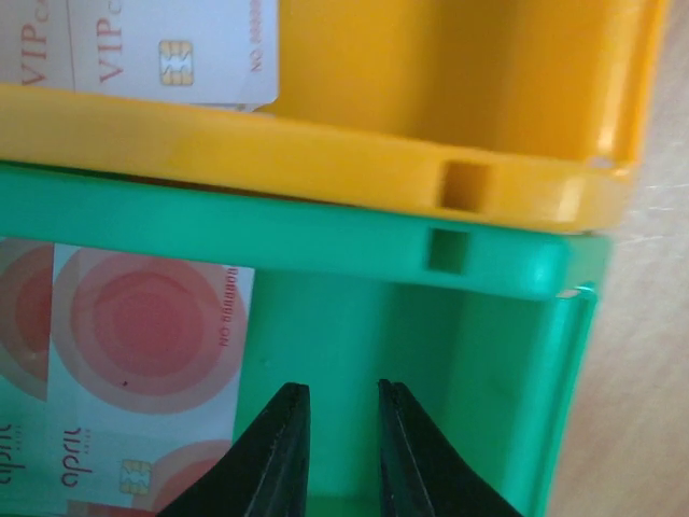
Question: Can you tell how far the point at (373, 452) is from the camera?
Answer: 0.15 meters

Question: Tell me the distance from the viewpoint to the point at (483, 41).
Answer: 0.13 meters

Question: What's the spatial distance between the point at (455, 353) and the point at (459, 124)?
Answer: 0.08 meters

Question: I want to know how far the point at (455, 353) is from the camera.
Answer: 0.14 meters

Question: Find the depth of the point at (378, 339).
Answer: 0.14 meters

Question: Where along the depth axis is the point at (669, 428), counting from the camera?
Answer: 0.15 meters

